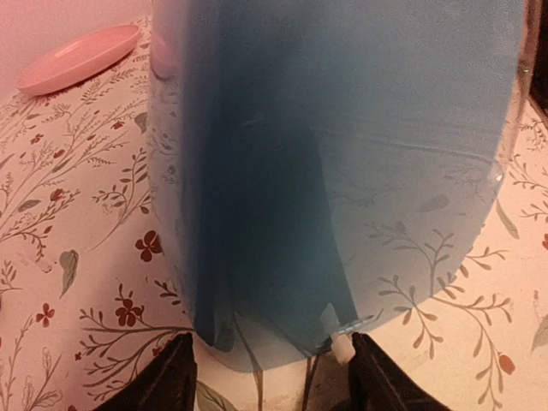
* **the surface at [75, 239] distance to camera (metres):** 0.14
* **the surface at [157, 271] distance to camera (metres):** 0.12
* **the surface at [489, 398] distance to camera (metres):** 0.08
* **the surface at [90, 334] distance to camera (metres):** 0.10
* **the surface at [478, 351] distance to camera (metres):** 0.09
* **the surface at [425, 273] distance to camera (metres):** 0.10
